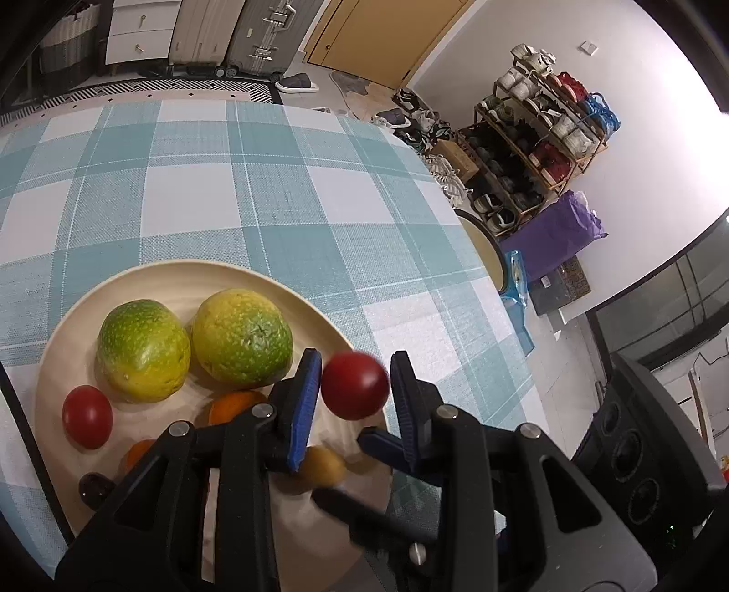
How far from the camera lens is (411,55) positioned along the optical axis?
1.955 m

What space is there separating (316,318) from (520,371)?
286 millimetres

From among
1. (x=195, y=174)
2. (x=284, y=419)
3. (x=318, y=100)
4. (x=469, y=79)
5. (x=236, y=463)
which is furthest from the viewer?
(x=469, y=79)

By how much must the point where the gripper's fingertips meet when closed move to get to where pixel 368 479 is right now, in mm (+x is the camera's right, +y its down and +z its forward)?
(7, 89, 16)

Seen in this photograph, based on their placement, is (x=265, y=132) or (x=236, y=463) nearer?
(x=236, y=463)

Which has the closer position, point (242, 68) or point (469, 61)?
point (242, 68)

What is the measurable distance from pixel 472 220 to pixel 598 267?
1.230m

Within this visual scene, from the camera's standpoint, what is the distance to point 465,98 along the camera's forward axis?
1.915 metres

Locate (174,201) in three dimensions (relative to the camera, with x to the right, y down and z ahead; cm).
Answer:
(-15.1, -7.0, 18.9)

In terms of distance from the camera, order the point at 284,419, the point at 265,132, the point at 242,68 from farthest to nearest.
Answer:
the point at 242,68
the point at 265,132
the point at 284,419

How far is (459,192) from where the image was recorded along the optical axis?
1421 millimetres

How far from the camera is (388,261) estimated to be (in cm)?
27.4

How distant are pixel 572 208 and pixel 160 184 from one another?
1622mm

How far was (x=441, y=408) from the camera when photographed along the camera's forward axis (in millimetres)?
80

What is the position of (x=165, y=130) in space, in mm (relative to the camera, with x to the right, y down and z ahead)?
(-202, -163, 210)

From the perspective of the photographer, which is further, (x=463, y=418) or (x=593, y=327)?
(x=593, y=327)

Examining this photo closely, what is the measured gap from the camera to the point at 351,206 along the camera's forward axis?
28.5 cm

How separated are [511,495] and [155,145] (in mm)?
346

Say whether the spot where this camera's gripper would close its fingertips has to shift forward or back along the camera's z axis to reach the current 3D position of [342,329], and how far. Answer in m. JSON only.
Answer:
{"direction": "forward", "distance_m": 0.085}

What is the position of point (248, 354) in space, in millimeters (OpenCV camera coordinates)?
(-51, 33, 122)

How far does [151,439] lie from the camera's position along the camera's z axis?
10.4 centimetres

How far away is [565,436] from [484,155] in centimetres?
188.4

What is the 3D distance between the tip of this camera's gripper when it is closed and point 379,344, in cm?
9.7

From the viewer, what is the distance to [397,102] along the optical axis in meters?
2.023

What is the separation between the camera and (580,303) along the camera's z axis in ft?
4.609

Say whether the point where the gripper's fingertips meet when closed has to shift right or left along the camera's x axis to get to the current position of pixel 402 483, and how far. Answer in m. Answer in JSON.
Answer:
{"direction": "right", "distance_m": 0.035}

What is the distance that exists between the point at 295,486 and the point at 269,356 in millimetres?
88
